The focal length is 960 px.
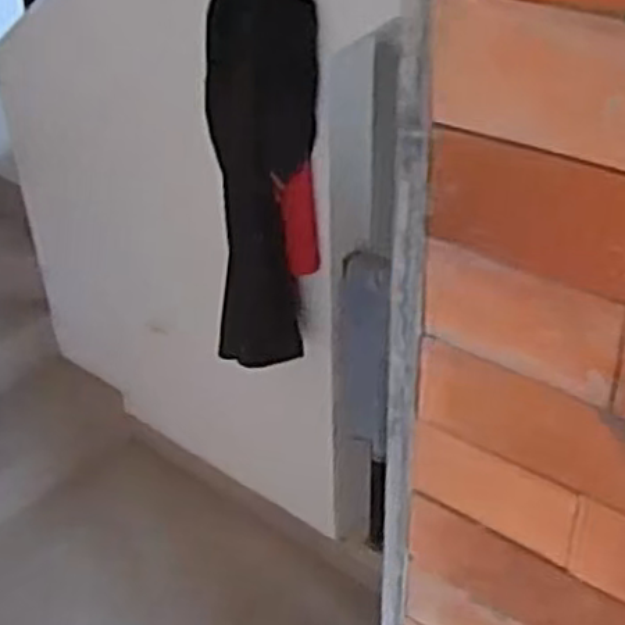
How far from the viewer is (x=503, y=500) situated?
1.875 feet

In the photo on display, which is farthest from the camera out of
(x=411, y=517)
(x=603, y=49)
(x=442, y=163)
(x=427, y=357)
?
(x=411, y=517)

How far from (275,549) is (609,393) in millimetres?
2119

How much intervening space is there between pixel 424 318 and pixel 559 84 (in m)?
0.163

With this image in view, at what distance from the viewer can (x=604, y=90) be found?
16.19 inches

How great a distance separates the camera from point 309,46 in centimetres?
173.7

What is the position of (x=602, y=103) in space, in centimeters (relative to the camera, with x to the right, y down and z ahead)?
(12.0, -8.6, 41.5)

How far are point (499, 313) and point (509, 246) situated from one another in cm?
4.1

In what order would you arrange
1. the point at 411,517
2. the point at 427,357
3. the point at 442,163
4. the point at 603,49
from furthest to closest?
the point at 411,517
the point at 427,357
the point at 442,163
the point at 603,49

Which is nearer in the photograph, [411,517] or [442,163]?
[442,163]

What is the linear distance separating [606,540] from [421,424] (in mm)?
127

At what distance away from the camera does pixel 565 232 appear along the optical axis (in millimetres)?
456

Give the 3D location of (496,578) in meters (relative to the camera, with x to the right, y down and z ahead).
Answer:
(0.119, 0.173, 0.616)

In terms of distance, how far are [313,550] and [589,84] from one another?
86.24 inches

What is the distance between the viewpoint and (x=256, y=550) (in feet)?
8.265

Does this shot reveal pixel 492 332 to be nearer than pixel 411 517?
Yes

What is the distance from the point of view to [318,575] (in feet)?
8.030

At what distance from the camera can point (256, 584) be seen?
97.54 inches

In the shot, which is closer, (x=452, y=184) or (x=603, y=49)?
(x=603, y=49)

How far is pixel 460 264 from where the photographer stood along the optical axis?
0.509m

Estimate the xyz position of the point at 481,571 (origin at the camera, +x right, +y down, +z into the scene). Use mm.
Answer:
(110, 169, 621)

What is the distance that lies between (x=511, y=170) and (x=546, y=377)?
112 millimetres

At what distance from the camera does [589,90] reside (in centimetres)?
41.7
